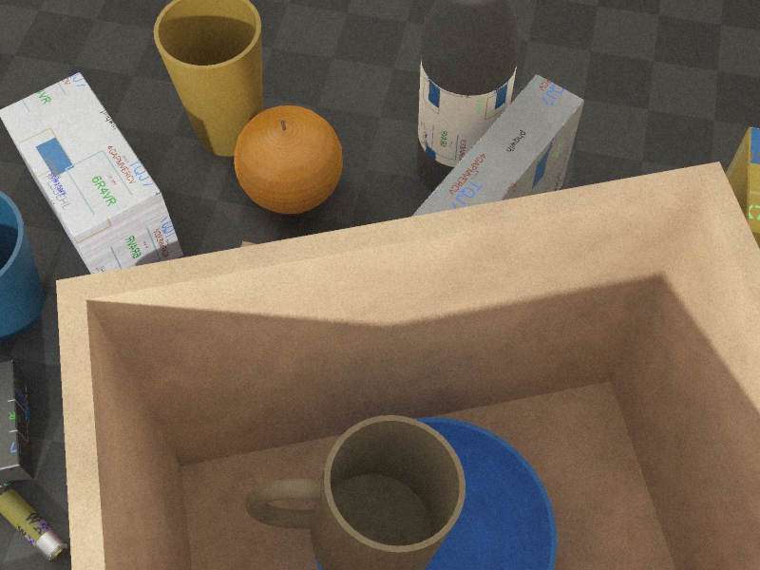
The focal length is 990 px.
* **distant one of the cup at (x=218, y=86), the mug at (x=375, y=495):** the cup
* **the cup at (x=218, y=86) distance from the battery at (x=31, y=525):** 296 mm
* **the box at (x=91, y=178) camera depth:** 624 mm
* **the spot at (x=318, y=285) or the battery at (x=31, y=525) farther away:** the battery at (x=31, y=525)
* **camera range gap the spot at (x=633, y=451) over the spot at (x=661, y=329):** 83 mm
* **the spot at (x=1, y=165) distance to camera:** 726 mm
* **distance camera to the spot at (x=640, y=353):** 569 mm
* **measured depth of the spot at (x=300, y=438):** 611 mm
